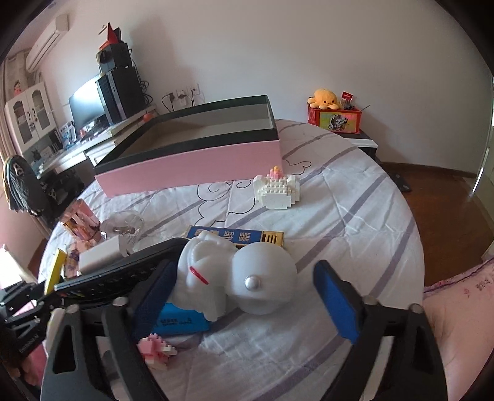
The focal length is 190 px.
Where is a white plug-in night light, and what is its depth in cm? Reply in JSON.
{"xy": [241, 283], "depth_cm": 9.6}
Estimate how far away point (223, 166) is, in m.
0.217
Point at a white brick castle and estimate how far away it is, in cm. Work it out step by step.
Location: (276, 188)
Edge pixels: (253, 187), (299, 187)
Apparent size = 299 − 253 = 46 px
Actual size ≈ 4.3 cm
Depth = focal length × actual size / apparent size = 190 × 4.3 / 46 = 17.8 cm
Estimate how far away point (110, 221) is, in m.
0.186
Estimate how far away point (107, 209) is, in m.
0.235
